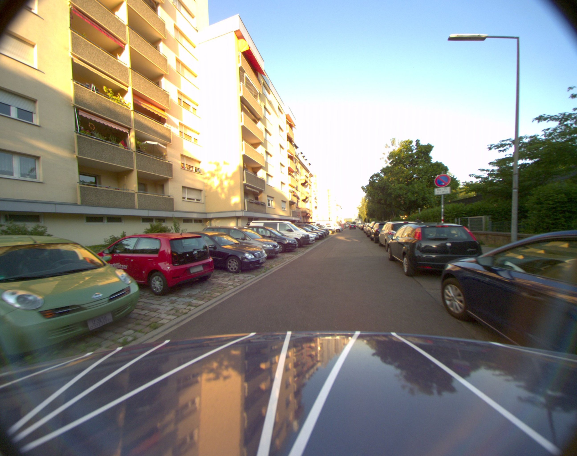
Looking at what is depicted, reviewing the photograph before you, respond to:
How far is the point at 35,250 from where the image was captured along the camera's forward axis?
3.47 m

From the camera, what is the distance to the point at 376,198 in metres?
29.8

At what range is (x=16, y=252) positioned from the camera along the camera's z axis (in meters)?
3.27

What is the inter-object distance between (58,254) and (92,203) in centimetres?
1057

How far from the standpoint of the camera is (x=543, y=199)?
753 centimetres

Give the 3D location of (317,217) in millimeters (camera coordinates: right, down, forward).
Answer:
(7187, -3129, 51213)

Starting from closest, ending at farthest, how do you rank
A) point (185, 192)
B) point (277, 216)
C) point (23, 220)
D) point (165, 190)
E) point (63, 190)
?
1. point (23, 220)
2. point (63, 190)
3. point (165, 190)
4. point (185, 192)
5. point (277, 216)

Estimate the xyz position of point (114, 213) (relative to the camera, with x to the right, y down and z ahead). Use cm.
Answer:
(-1049, -101, 1213)

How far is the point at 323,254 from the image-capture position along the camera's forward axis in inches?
461

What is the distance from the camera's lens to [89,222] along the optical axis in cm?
1169

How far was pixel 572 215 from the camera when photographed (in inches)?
273

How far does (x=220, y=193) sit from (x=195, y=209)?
2.75m

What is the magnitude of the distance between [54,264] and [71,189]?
1109 cm

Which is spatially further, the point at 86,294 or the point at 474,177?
the point at 474,177

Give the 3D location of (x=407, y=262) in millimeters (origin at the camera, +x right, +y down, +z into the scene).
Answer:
(3273, 904, 5633)

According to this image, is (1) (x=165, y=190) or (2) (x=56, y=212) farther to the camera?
(1) (x=165, y=190)

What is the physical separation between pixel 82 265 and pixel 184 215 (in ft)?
45.9

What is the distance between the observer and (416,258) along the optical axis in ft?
17.0

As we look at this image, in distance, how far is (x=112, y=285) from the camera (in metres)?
3.56

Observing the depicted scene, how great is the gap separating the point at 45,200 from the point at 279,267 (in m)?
12.1

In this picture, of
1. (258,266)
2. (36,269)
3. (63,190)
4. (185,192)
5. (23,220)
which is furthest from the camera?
(185,192)

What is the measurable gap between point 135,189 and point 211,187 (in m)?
6.83

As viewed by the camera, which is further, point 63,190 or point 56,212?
point 63,190
